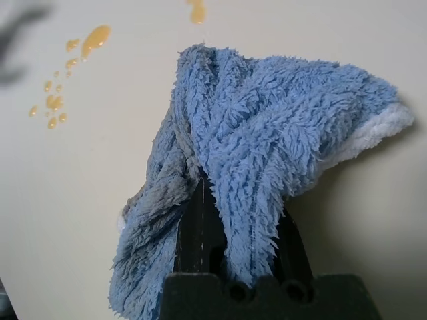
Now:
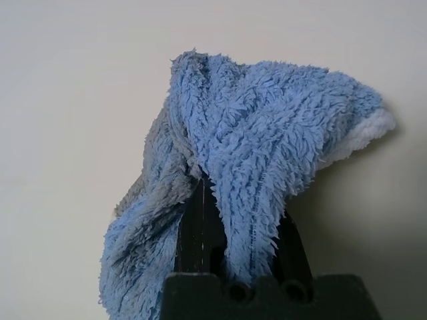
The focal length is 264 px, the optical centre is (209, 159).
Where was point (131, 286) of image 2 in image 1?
moved
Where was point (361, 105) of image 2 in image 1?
moved
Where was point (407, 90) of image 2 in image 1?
out of view
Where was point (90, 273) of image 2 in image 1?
[134, 89]
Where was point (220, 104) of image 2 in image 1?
moved
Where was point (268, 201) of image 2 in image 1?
moved
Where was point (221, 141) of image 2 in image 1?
moved
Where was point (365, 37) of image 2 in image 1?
out of view
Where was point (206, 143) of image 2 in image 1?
moved
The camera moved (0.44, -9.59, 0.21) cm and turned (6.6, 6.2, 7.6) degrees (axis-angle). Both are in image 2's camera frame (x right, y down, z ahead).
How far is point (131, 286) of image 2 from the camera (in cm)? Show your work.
Same point in image 1: it moved, so can't triangulate
Depth: about 9.8 cm
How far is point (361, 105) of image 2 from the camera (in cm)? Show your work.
Same point in image 1: it moved, so can't triangulate
Depth: about 10.1 cm
